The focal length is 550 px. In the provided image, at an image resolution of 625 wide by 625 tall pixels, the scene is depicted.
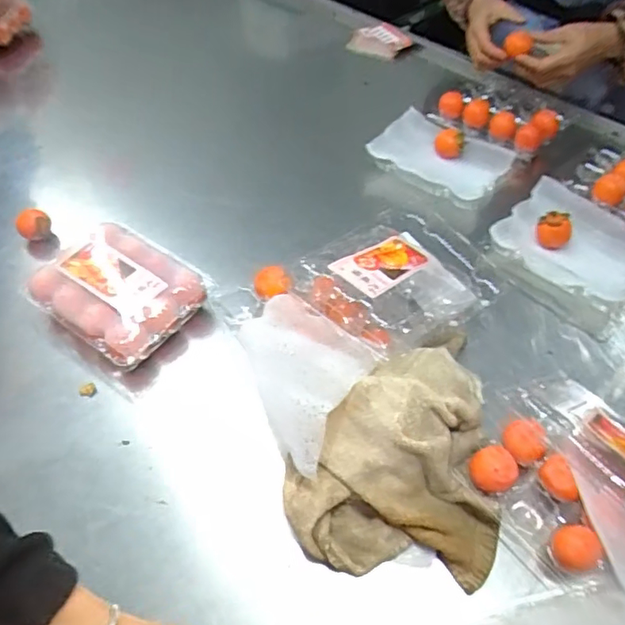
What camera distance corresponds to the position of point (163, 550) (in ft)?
1.666

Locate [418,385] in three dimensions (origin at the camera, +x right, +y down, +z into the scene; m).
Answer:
(0.099, 0.068, 0.513)

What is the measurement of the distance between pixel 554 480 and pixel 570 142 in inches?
22.69

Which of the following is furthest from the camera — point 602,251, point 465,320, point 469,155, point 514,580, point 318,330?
point 469,155

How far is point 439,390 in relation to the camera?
51.9 cm

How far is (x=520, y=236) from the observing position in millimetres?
740

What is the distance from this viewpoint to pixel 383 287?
55.6 centimetres

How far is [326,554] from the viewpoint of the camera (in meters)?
0.483

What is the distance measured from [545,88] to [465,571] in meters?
0.731

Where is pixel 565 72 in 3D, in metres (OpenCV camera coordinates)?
(0.383, -0.364, 0.835)

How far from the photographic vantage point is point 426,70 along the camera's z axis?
107.0 cm

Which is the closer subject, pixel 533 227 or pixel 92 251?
pixel 92 251

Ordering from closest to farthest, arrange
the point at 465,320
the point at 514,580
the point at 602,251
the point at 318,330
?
the point at 514,580 → the point at 318,330 → the point at 465,320 → the point at 602,251

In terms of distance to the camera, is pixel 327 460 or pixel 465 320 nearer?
pixel 327 460

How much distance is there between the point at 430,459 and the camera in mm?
495

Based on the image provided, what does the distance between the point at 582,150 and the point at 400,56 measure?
0.440 meters

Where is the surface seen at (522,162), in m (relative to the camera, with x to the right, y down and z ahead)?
(0.323, -0.231, 0.847)

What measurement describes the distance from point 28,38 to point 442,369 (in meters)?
1.061

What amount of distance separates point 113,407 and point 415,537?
0.344 metres

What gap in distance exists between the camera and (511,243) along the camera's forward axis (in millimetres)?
735

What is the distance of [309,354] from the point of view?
1.812 feet

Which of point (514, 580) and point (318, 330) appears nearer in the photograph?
point (514, 580)

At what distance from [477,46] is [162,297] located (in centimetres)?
66.0
